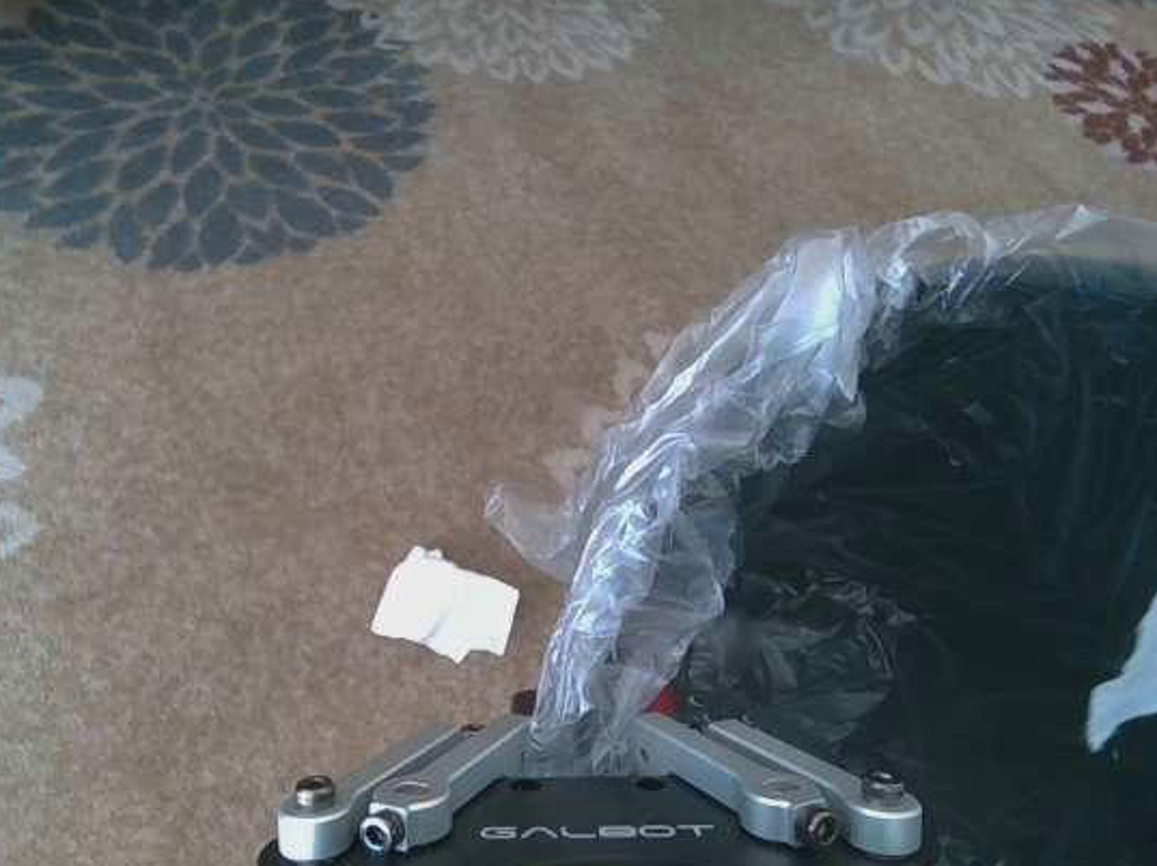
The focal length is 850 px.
Q1. The white scrap seen at (444, 606) — real length? Reply in plain English.
A1. Maybe 7.7 cm.

Q2. is the white scrap seen at (444, 606) thinner than 10 cm across
(Y/N)
A2. Y

Q3. How far away from the viewer does the white scrap seen at (444, 606) sit? Reply in plain English.
A3. It's roughly 50.4 cm from the lens.

